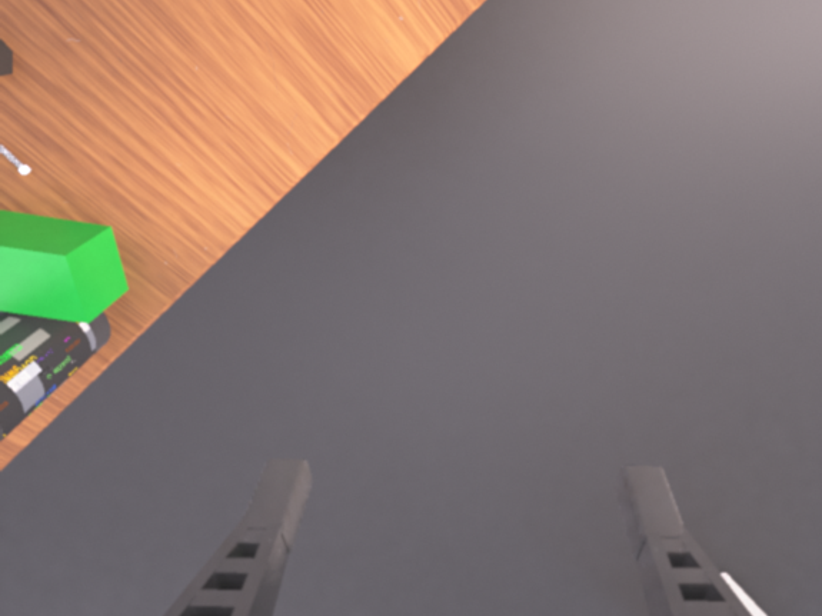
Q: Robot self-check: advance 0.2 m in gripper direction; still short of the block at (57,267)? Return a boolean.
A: False
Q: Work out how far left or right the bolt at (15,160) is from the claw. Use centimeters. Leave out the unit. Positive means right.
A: -23.9
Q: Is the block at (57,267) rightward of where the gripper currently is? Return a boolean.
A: False
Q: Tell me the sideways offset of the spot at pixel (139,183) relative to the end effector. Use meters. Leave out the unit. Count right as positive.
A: -0.177
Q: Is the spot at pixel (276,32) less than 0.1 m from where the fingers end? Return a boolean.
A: False
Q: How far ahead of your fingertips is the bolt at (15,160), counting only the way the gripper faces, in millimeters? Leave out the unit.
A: 188
